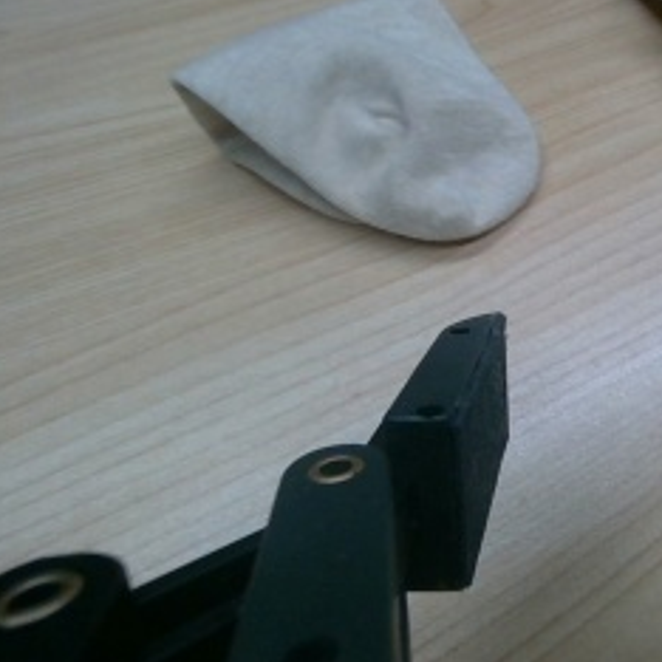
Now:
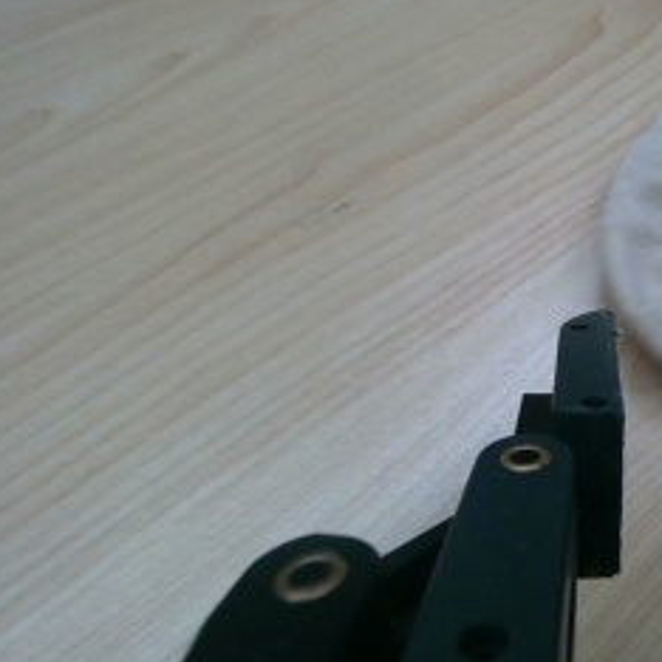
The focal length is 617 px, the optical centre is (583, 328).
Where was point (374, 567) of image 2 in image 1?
on the gripper
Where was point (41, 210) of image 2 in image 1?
[600, 52]
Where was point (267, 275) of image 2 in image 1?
out of view
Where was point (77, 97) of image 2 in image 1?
out of view
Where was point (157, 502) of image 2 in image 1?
out of view
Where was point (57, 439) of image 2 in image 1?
out of view
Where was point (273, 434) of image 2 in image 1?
out of view
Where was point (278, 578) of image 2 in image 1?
on the gripper
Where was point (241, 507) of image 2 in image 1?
out of view
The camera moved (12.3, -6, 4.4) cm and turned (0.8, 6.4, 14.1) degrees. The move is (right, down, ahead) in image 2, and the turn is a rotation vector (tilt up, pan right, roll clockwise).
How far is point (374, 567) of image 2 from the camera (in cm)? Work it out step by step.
Match in image 1: it moves with the camera, so can't triangulate
Depth by eye ≈ 5.8 cm
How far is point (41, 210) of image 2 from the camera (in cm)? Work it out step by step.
Match in image 1: (600, 52)
Lens distortion: too large to triangulate
Depth by eye ≈ 18.9 cm
